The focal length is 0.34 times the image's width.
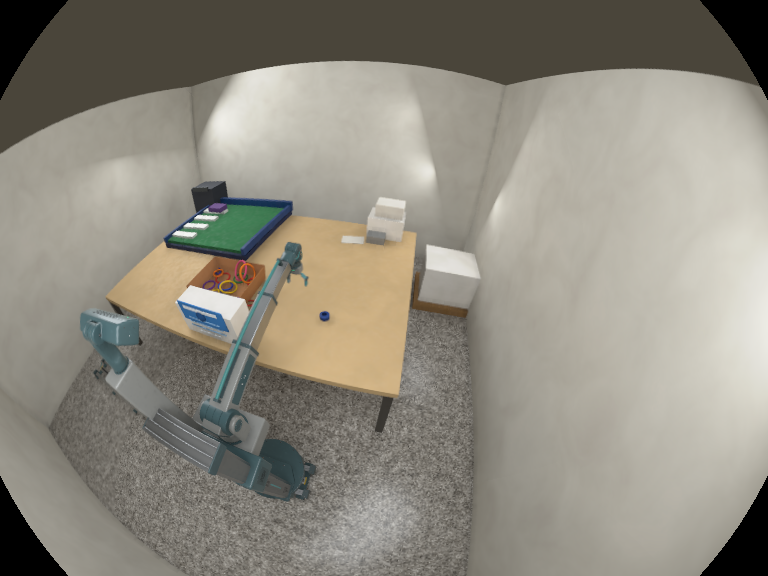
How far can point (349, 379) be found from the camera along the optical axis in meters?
1.382

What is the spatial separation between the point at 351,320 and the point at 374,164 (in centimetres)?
217.2

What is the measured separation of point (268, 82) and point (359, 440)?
160.73 inches

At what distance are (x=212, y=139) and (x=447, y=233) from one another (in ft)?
12.664

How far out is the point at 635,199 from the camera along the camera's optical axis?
0.614 m

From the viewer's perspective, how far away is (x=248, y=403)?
1.828 metres

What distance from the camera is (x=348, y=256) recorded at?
229.8 centimetres

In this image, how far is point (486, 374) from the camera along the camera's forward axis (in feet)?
6.353

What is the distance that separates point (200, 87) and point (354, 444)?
491.1 cm

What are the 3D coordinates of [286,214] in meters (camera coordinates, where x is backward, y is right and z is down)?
(-2.725, -1.117, -0.842)

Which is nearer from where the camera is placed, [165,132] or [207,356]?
[207,356]

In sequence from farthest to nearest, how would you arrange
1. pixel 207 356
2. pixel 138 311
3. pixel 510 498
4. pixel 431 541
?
pixel 207 356
pixel 138 311
pixel 431 541
pixel 510 498

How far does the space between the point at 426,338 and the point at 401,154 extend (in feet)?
7.146

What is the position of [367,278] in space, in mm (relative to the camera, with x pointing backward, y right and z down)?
(-2085, -134, -77)

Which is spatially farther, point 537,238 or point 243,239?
point 243,239

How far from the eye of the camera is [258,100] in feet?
8.191

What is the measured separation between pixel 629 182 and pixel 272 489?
2133 mm

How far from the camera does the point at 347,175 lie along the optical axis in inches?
122.70

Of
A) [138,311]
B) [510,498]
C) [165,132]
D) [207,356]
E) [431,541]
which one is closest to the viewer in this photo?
[510,498]

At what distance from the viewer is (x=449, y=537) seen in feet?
3.835

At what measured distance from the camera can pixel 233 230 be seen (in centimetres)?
233.6

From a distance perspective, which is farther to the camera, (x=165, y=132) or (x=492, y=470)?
(x=165, y=132)

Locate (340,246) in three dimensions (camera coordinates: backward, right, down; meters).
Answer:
(-2.414, -0.415, -0.396)
